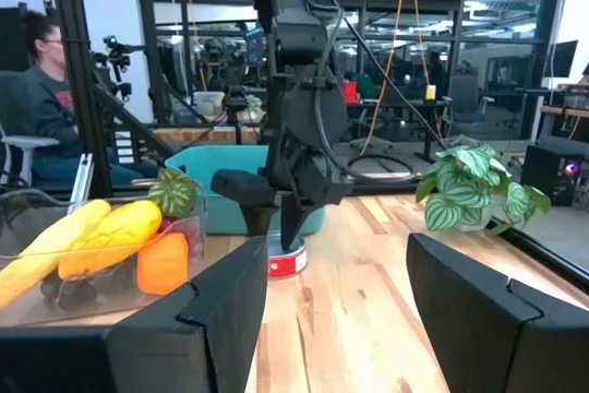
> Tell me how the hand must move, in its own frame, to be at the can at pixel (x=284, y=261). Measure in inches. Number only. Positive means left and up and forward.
[1.8, -7.4, 12.1]
